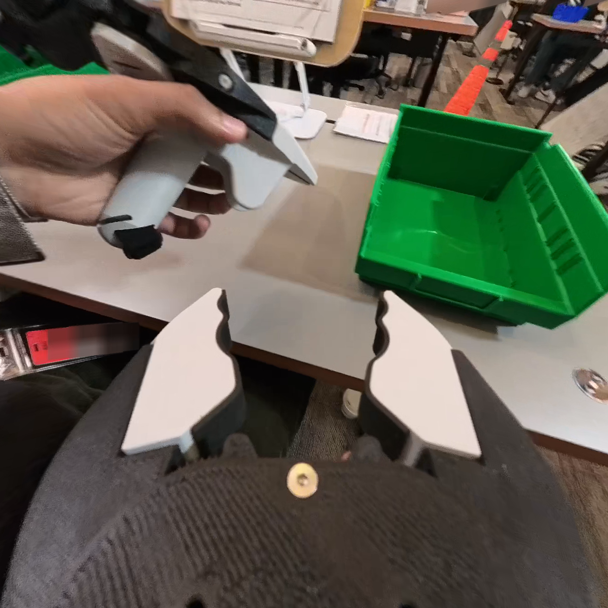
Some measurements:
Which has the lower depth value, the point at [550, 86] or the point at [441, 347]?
the point at [441, 347]
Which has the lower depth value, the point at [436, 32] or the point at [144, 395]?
the point at [144, 395]
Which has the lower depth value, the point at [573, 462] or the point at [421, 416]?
the point at [421, 416]
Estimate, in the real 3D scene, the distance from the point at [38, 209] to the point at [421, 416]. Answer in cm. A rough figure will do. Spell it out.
twenty centimetres
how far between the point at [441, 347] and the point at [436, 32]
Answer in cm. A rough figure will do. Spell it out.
two hundred two centimetres
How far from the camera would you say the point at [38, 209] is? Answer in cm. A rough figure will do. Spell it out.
fourteen centimetres
